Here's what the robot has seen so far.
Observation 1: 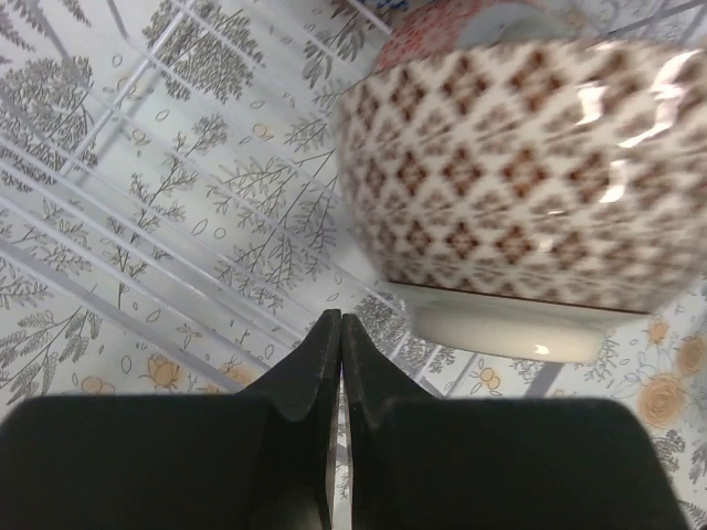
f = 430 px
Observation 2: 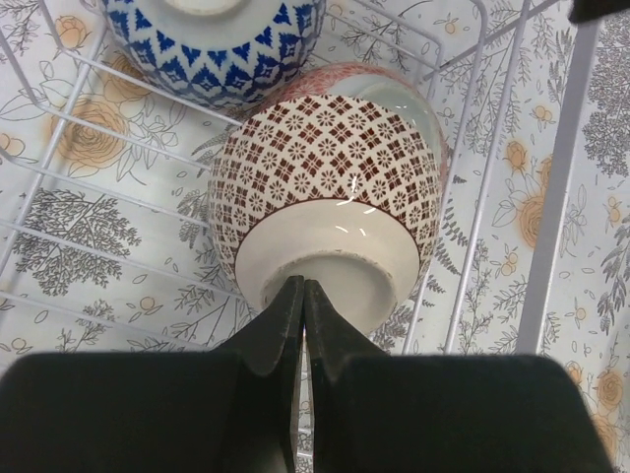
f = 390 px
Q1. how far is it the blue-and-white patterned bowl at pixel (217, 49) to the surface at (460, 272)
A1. About 20.7 cm.

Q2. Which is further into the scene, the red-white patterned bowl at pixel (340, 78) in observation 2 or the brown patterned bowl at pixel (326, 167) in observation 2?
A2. The red-white patterned bowl.

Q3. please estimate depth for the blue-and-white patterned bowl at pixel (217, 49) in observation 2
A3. About 16.7 cm.

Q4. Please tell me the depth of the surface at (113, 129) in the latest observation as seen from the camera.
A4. About 21.6 cm.

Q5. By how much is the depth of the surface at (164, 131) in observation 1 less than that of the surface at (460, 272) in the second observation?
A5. 3.6 cm.

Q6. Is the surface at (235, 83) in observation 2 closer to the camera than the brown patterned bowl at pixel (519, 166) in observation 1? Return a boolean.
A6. False

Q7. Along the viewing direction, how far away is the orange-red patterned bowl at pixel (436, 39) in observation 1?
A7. About 19.7 cm.

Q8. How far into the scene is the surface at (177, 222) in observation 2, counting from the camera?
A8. About 22.2 cm.

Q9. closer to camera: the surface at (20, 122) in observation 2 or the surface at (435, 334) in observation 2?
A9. The surface at (20, 122) in observation 2.

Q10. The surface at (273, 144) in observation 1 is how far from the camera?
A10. About 24.6 cm.

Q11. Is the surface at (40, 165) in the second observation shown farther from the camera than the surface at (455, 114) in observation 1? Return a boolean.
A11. True

